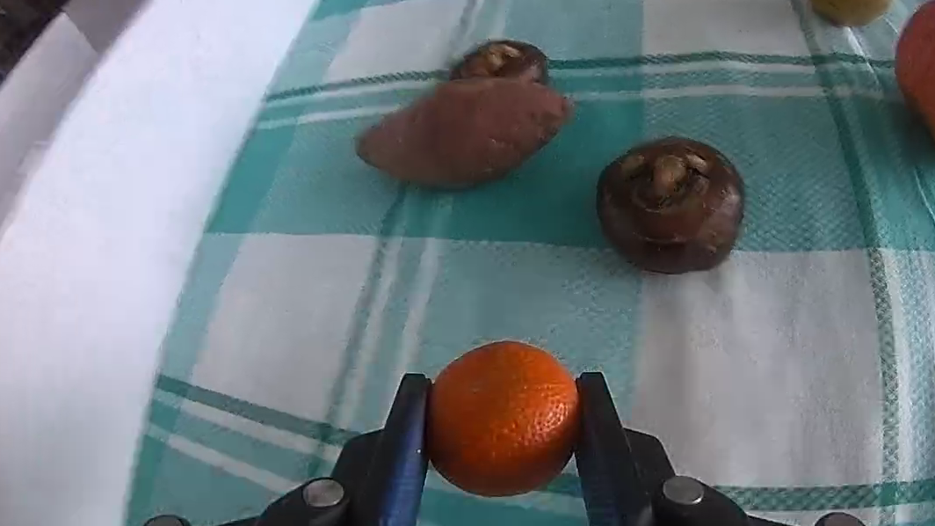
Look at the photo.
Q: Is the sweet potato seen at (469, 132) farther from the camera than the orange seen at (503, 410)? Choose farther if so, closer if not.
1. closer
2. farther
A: 2
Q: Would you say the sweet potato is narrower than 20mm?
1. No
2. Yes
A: 1
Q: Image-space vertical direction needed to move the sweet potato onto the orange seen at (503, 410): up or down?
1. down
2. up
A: 1
